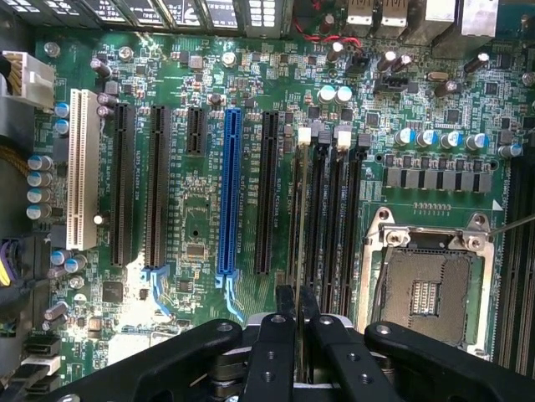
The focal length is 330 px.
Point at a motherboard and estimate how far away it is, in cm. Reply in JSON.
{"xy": [247, 167], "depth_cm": 18.7}
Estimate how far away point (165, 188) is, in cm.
18.4
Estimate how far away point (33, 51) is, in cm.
18.2
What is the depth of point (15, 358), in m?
0.184
